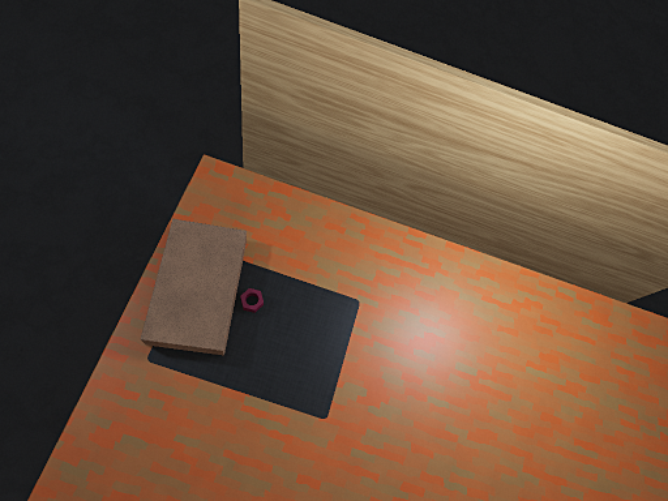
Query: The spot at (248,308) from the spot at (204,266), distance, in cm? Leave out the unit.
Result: 11.1
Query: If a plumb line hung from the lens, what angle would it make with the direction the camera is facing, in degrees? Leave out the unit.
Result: 24
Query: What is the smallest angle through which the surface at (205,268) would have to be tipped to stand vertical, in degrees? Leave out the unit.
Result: 90
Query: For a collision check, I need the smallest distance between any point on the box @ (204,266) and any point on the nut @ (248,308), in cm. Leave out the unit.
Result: 1.0
